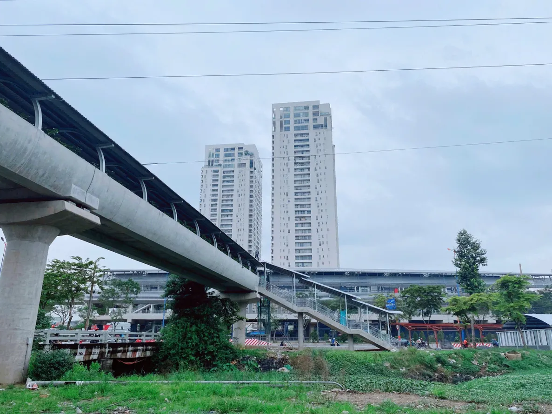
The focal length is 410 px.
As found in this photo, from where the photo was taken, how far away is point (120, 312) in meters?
56.7

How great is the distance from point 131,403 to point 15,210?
841 centimetres

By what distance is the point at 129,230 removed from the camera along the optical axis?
17.3 metres

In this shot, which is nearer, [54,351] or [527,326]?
[54,351]

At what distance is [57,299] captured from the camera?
109 feet

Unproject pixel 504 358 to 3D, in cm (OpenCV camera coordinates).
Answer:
(1692, 1126, 3042)

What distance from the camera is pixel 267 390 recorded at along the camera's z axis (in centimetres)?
1306

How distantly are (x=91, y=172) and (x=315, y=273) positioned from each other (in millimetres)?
64271

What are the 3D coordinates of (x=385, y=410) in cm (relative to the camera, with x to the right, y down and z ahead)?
(280, 522, 1052)

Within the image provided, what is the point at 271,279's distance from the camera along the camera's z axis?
71.2 meters

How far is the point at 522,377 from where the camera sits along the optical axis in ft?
67.8

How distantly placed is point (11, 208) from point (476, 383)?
21.0m

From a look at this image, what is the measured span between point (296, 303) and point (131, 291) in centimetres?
3021

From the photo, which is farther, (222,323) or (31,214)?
(222,323)

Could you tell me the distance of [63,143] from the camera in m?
14.8

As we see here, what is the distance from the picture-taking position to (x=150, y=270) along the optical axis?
7505 cm

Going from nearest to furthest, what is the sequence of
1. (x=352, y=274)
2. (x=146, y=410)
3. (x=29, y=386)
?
(x=146, y=410)
(x=29, y=386)
(x=352, y=274)

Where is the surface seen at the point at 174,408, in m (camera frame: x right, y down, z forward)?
(-2.44, 4.83, 9.84)

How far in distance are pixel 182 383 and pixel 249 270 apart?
800 inches

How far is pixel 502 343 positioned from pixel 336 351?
27.3 metres

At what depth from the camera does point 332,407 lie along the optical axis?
34.4 feet

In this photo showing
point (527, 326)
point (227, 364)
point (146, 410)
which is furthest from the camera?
point (527, 326)

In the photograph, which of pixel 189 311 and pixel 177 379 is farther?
pixel 189 311
